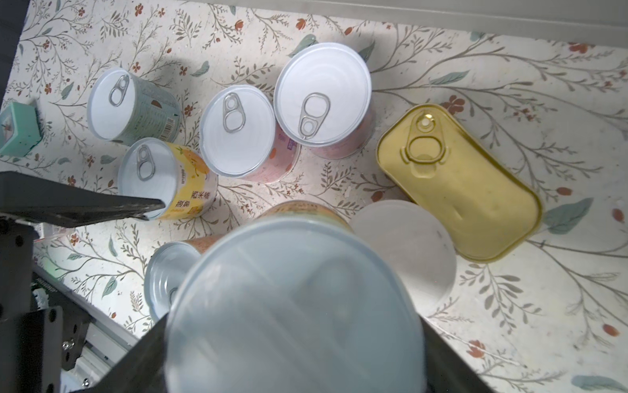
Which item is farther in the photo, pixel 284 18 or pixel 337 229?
pixel 284 18

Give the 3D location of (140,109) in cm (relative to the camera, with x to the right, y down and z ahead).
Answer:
(-18.0, -8.5, 25.8)

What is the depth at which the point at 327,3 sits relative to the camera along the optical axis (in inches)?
9.47

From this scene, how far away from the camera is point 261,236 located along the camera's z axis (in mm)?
77

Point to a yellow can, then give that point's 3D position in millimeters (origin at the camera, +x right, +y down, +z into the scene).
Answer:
[169,177], at (-133, -17, 236)

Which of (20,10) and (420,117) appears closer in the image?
(420,117)

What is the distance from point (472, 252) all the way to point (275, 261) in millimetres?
151

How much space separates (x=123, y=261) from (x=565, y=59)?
47.5 cm

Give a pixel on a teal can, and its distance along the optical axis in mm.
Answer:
[124, 108], 255 mm

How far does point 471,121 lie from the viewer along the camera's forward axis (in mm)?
224

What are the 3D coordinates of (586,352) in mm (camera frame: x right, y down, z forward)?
(181, 96, 203)

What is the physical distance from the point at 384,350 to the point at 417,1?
0.235m

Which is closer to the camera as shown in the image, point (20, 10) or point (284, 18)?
point (284, 18)

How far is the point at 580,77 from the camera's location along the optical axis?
0.205m

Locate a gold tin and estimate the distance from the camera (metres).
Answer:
(458, 182), 0.182 metres

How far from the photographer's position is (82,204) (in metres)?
0.145

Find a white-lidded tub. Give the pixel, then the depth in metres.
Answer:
[404, 252], 0.165 metres

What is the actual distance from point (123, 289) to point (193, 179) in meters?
0.184

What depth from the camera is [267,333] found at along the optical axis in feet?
0.246

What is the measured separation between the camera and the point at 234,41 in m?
0.290

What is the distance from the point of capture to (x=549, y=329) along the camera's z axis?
0.208 meters
